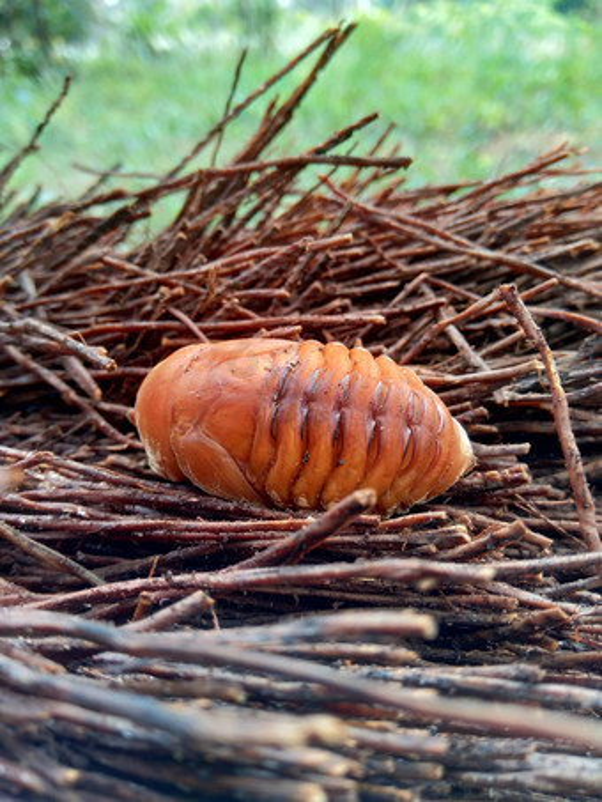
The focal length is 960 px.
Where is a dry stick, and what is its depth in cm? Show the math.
Location: (250, 100)
Edge pixels: (163, 177), (339, 29)
Size in the image = √((339 − 163)² + (177 − 29)²) = 230 px
Physical size ≈ 4.5 cm
Distance from the camera = focal length × physical size ÷ size in the image = 960 × 4.5 ÷ 230 = 18.8 cm
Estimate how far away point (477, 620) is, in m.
0.139
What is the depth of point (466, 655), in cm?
13.8
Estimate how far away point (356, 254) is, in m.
0.197
